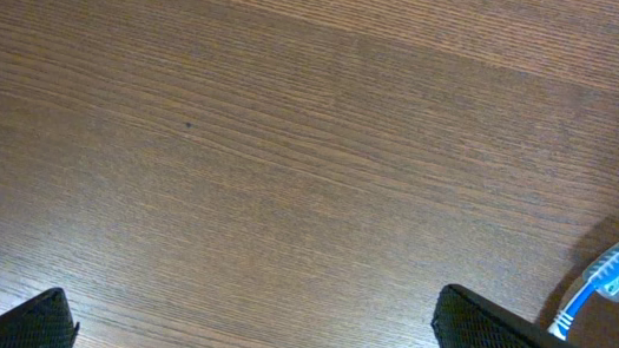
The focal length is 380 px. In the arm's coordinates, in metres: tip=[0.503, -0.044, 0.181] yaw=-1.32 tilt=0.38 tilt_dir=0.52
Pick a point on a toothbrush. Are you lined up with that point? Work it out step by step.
Toothbrush: at (608, 273)
Where the gripper would land: (284, 194)
Offset right in the image: about 0.216 m
Offset up in the image: about -0.045 m
Image right, in the arm's axes = (cos(yaw), sin(yaw)) = (cos(-1.32), sin(-1.32)) = (0.248, -0.969)
Image up, in the arm's axes = (-sin(yaw), cos(yaw)) = (0.969, 0.248)
Move = offset right * image right + offset up * image up = 0.216 * (0.248, -0.969) + (-0.045) * (0.969, 0.248) = (0.010, -0.220) m
Target = tip + move = (0.503, -0.044) + (0.010, -0.220) = (0.513, -0.264) m
Length of the move = sqrt(0.010^2 + (-0.220)^2) = 0.220 m
Lined up (within 0.02 m)? 0.220 >= 0.02, so no
